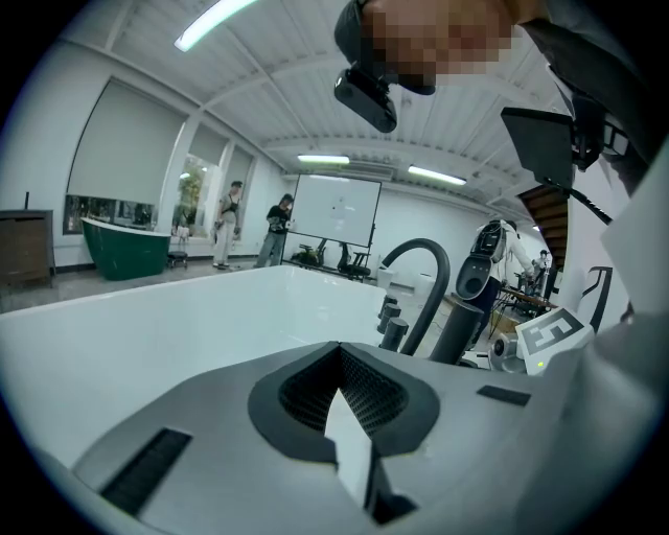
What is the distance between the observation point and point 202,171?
7.134 feet

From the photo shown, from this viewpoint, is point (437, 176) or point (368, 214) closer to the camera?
point (368, 214)

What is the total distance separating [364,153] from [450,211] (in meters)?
2.561

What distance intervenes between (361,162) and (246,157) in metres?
2.624

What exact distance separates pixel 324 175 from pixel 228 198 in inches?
66.30

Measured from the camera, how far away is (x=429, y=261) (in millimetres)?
3661

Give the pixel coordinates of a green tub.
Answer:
(125, 246)

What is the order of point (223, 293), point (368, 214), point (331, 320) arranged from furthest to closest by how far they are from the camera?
1. point (368, 214)
2. point (331, 320)
3. point (223, 293)

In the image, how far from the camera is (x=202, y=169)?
2.159 meters

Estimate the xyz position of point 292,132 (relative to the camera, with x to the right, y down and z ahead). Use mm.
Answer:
(-852, -2650, 2511)

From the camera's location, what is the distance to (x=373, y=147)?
7.820 feet

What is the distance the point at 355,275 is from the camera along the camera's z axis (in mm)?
2697

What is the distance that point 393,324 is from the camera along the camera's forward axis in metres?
0.312

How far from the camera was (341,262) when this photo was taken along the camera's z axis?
275.6 centimetres

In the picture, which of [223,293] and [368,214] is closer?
[223,293]

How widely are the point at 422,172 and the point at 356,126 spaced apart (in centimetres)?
145.0

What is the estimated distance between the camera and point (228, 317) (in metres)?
0.595

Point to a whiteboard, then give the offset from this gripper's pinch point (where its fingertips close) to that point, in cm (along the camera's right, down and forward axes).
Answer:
(336,215), offset (0.3, -71.2, 190.6)

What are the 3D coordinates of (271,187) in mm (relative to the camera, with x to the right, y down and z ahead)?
(-1758, -2154, 3902)
